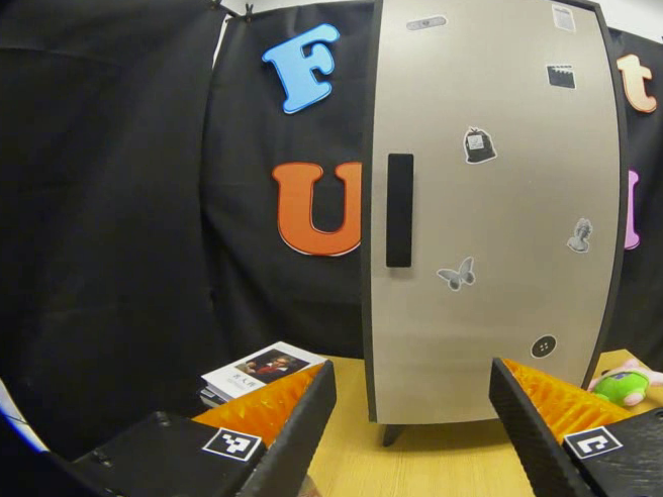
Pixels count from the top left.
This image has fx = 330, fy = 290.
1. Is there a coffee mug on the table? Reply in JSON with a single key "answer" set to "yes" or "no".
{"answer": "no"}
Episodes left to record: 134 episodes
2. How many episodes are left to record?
There are 134 episodes left to record.
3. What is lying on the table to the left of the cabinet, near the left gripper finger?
It is a small stack of books.
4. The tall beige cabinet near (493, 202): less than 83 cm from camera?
yep
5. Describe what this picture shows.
A two-fingered gripper with orange pads faces a tall beige cabinet decorated with grey stickers, standing on a wooden surface in front of a black curtain with colourful letters.
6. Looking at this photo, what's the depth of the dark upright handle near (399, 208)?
around 37.2 cm
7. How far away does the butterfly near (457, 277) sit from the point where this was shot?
around 36.9 cm
